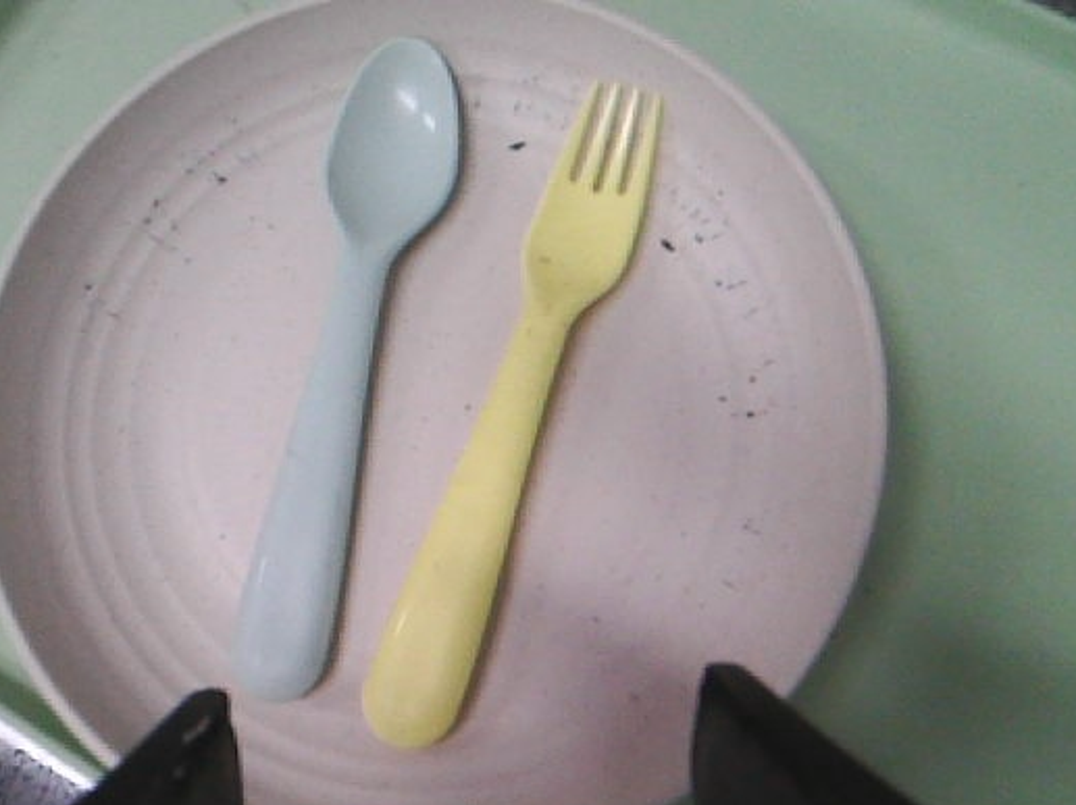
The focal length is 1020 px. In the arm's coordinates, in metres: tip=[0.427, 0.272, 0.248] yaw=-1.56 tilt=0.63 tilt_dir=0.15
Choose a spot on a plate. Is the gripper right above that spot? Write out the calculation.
Plate: pixel (702, 498)
Spot straight below the gripper: (534, 751)
Offset right in the picture ≈ 0.041 m
Offset up in the picture ≈ 0.055 m
Picture right, in the arm's axes = (cos(yaw), sin(yaw)) = (cos(-1.56), sin(-1.56)) = (0.011, -1.000)
Picture up, in the arm's axes = (-sin(yaw), cos(yaw)) = (1.000, 0.011)
Move = offset right × picture right + offset up × picture up = 0.041 × (0.011, -1.000) + 0.055 × (1.000, 0.011) = (0.055, -0.040) m
Goal = tip + move = (0.427, 0.272) + (0.055, -0.040) = (0.482, 0.232) m
Length of the move = √(0.055² + (-0.040)²) = 0.068 m
Lined up (within 0.02 m)? 0.068 ≥ 0.02, so no
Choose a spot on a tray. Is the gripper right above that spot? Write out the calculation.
Tray: pixel (960, 125)
Spot straight below the gripper: (534, 751)
Offset right in the picture ≈ 0.110 m
Offset up in the picture ≈ 0.146 m
Picture right, in the arm's axes = (cos(yaw), sin(yaw)) = (cos(-1.56), sin(-1.56)) = (0.011, -1.000)
Picture up, in the arm's axes = (-sin(yaw), cos(yaw)) = (1.000, 0.011)
Move = offset right × picture right + offset up × picture up = 0.110 × (0.011, -1.000) + 0.146 × (1.000, 0.011) = (0.147, -0.108) m
Goal = tip + move = (0.427, 0.272) + (0.147, -0.108) = (0.574, 0.164) m
Length of the move = √(0.147² + (-0.108)²) = 0.182 m
Lined up (within 0.02 m)? 0.182 ≥ 0.02, so no
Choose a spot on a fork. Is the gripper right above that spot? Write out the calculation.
Fork: pixel (592, 209)
Spot straight below the gripper: (534, 751)
Offset right in the picture ≈ 0.019 m
Offset up in the picture ≈ 0.126 m
Picture right, in the arm's axes = (cos(yaw), sin(yaw)) = (cos(-1.56), sin(-1.56)) = (0.011, -1.000)
Picture up, in the arm's axes = (-sin(yaw), cos(yaw)) = (1.000, 0.011)
Move = offset right × picture right + offset up × picture up = 0.019 × (0.011, -1.000) + 0.126 × (1.000, 0.011) = (0.126, -0.018) m
Goal = tip + move = (0.427, 0.272) + (0.126, -0.018) = (0.553, 0.254) m
Length of the move = √(0.126² + (-0.018)²) = 0.127 m
Lined up (within 0.02 m)? 0.127 ≥ 0.02, so no
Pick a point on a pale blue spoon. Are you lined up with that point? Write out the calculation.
Pale blue spoon: pixel (392, 167)
Spot straight below the gripper: (534, 751)
Offset right in the picture ≈ -0.029 m
Offset up in the picture ≈ 0.138 m
Picture right, in the arm's axes = (cos(yaw), sin(yaw)) = (cos(-1.56), sin(-1.56)) = (0.011, -1.000)
Picture up, in the arm's axes = (-sin(yaw), cos(yaw)) = (1.000, 0.011)
Move = offset right × picture right + offset up × picture up = -0.029 × (0.011, -1.000) + 0.138 × (1.000, 0.011) = (0.138, 0.031) m
Goal = tip + move = (0.427, 0.272) + (0.138, 0.031) = (0.565, 0.303) m
Length of the move = √(0.138² + 0.031²) = 0.141 m
Lined up (within 0.02 m)? 0.141 ≥ 0.02, so no
